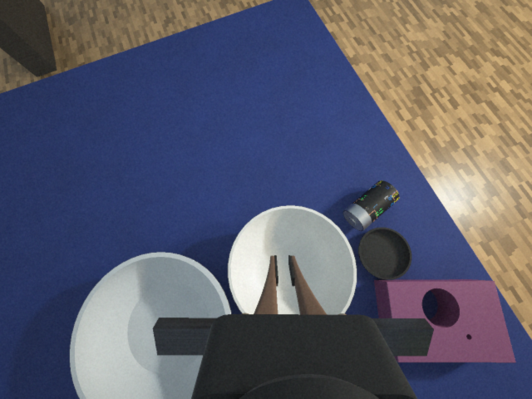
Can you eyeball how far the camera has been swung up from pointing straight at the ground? 16°
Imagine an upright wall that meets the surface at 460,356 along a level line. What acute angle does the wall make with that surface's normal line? 0°
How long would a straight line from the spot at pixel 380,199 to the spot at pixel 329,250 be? 0.085m
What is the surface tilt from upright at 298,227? 46°
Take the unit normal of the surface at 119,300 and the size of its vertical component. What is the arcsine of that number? 47°
